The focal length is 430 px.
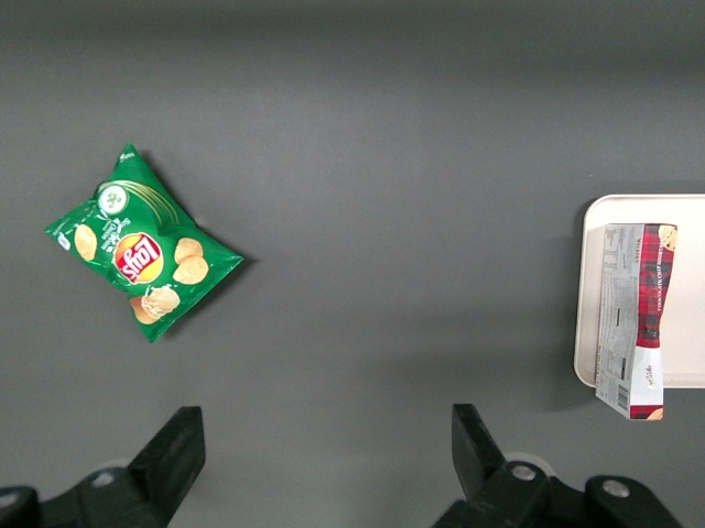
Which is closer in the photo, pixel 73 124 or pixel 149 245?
pixel 149 245

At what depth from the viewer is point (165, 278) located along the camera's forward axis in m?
0.50

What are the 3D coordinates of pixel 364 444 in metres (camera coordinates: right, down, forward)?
(0.012, 0.252, 0.612)

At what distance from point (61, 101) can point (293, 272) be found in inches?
14.43

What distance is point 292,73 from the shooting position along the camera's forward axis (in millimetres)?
538

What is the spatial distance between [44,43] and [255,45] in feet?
0.86

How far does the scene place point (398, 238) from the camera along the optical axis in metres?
0.57

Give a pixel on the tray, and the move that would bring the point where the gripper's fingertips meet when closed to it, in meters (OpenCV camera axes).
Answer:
(588,286), offset (0.333, -0.029, 0.421)

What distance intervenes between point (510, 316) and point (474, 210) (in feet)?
0.51

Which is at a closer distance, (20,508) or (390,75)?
(20,508)

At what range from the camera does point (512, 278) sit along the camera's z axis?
58.5 cm

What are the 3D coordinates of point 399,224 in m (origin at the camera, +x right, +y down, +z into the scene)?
(0.058, -0.060, 0.570)

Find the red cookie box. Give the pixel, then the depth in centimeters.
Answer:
(636, 320), 49.4 centimeters

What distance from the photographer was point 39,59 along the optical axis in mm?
536

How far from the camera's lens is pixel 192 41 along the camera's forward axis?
1.743ft

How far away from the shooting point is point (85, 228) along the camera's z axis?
500 millimetres

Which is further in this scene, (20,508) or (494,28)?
(494,28)

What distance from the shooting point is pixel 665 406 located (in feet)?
1.98

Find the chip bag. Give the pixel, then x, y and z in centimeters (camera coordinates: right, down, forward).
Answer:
[140,245], at (-25.0, -2.8, 49.4)

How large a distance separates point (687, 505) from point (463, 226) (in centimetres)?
52.5
